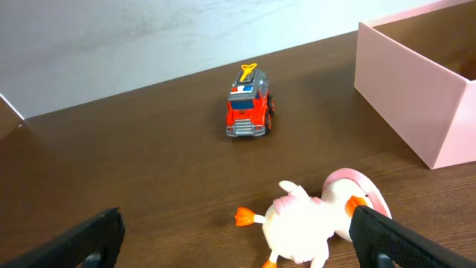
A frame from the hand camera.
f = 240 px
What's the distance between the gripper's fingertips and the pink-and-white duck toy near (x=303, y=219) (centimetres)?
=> 11.5 centimetres
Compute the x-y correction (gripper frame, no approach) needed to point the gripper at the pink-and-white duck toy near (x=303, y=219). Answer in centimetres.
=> right by 5.2 centimetres and down by 7.3 centimetres
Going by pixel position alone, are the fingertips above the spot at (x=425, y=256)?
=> yes
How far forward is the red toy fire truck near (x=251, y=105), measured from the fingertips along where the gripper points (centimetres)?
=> 23.7 centimetres
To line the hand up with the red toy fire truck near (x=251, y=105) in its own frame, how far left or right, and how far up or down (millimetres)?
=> right by 18 millimetres and down by 35 millimetres
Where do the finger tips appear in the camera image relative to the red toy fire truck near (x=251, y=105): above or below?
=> below
